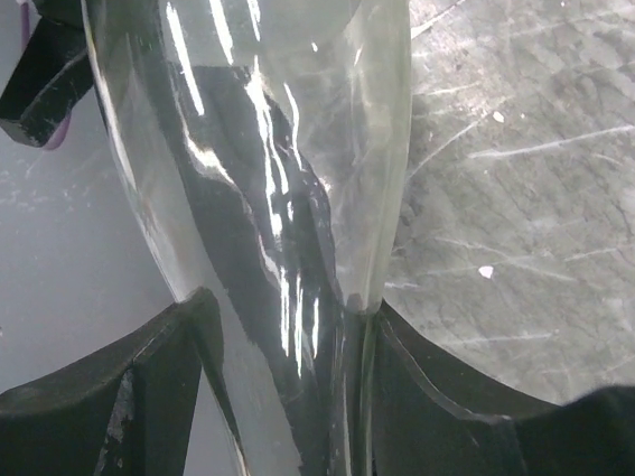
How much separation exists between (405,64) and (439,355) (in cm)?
29.6

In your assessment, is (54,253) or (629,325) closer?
(629,325)

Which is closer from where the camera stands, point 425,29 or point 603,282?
point 603,282

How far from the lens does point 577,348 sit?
32.4 centimetres

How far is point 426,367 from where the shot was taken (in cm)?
8.7

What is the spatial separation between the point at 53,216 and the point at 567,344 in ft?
1.465

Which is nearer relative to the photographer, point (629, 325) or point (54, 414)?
point (54, 414)

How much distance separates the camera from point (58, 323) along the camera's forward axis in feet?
1.490

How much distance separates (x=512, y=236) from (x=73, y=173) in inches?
15.03

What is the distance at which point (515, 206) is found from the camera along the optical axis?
33.5 centimetres

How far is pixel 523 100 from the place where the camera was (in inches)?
13.10

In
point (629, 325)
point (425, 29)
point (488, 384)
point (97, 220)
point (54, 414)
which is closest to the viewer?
point (54, 414)

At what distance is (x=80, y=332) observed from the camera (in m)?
0.446

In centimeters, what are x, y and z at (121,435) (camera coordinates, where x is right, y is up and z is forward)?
(-3.0, -3.0, 7.4)

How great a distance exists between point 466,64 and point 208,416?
0.338 meters

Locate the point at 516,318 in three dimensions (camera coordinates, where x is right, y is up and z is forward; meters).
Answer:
(0.136, -0.055, 0.335)

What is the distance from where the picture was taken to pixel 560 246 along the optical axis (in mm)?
327

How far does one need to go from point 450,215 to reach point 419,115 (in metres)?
0.075

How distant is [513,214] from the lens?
0.335m

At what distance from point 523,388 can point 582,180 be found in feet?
0.473

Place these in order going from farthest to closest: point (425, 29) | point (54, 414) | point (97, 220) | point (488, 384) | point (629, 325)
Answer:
point (97, 220) → point (425, 29) → point (629, 325) → point (488, 384) → point (54, 414)

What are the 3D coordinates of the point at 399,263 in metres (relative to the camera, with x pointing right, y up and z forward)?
(0.060, -0.019, 0.359)

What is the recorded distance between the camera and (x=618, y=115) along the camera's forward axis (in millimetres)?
316
